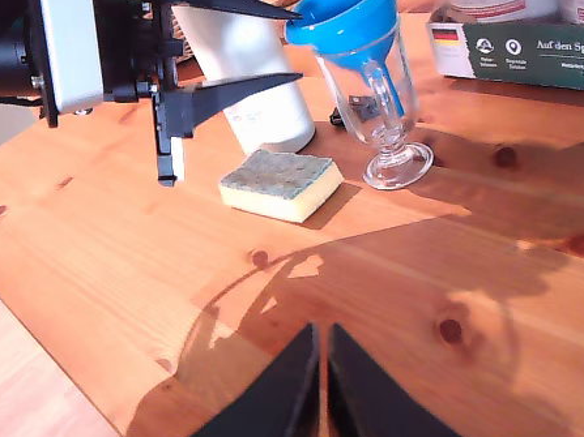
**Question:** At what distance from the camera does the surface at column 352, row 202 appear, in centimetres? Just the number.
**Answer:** 44.2

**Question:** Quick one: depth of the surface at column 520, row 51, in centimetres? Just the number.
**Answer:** 45.3

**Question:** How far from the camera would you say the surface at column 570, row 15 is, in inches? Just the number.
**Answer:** 16.2

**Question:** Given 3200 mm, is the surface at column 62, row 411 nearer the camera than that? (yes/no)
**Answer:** Yes

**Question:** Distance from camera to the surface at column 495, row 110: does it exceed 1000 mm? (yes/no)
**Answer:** No

